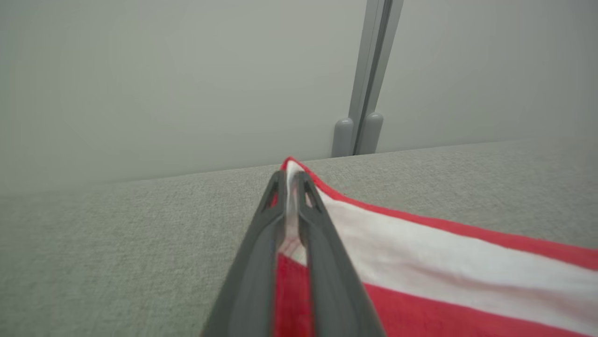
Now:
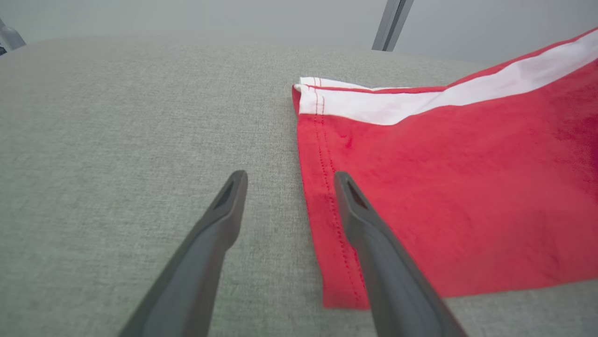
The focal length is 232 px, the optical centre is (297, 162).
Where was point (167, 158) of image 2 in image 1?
out of view
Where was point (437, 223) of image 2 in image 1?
out of view
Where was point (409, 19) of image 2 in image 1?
[389, 77]
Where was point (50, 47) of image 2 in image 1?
out of view
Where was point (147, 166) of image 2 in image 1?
out of view
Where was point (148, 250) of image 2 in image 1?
out of view
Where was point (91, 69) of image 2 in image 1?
out of view
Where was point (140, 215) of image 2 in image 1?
out of view
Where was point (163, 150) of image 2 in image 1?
out of view
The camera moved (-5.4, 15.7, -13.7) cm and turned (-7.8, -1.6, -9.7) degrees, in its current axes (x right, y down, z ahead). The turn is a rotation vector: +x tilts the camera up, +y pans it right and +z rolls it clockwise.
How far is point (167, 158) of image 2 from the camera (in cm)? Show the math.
Match in image 1: out of view, so can't triangulate
Depth ≈ 14.8 cm
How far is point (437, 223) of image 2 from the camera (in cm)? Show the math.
Match in image 1: out of view, so can't triangulate
Depth ≈ 12.3 cm
